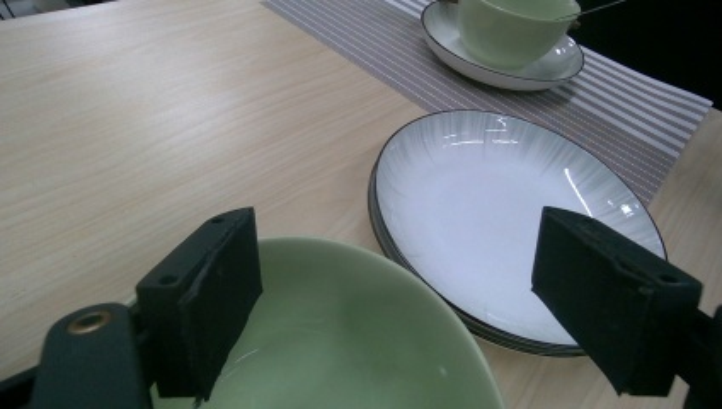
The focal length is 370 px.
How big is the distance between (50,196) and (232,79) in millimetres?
169

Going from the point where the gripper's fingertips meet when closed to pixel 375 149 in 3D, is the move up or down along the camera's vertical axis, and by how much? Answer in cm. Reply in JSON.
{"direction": "up", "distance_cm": 5.2}

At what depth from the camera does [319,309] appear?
0.15m

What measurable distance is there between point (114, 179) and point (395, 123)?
0.710ft

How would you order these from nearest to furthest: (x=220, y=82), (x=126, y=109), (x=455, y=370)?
1. (x=455, y=370)
2. (x=126, y=109)
3. (x=220, y=82)

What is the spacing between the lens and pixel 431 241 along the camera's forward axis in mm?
229

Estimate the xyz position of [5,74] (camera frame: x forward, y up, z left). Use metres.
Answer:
(0.294, 0.104, 0.285)

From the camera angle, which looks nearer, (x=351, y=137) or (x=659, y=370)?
(x=659, y=370)

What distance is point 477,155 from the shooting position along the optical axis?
0.28 meters

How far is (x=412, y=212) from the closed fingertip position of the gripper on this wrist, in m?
0.13

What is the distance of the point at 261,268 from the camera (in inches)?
5.25

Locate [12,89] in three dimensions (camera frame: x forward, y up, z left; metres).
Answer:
(0.285, 0.089, 0.271)

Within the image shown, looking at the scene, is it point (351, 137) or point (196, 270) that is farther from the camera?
point (351, 137)

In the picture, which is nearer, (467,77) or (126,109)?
(126,109)

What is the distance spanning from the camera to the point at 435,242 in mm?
229

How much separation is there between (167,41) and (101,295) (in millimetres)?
269

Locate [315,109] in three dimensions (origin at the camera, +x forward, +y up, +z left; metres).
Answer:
(0.319, 0.081, 0.040)

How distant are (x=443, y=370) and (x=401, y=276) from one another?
0.04 m

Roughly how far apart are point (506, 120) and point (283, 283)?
222mm

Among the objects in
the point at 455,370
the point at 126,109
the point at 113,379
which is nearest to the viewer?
the point at 113,379

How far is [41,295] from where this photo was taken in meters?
0.19

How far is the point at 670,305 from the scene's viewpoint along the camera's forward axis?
2.40 inches

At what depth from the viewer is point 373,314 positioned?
14.4cm

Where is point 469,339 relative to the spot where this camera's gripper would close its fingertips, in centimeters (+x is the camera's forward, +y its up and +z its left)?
(0.6, -3.7, -2.5)

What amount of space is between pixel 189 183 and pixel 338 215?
4.06 inches

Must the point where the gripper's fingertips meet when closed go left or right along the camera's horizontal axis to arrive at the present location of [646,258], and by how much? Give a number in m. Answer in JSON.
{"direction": "right", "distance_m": 0.045}

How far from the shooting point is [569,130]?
1.163 feet
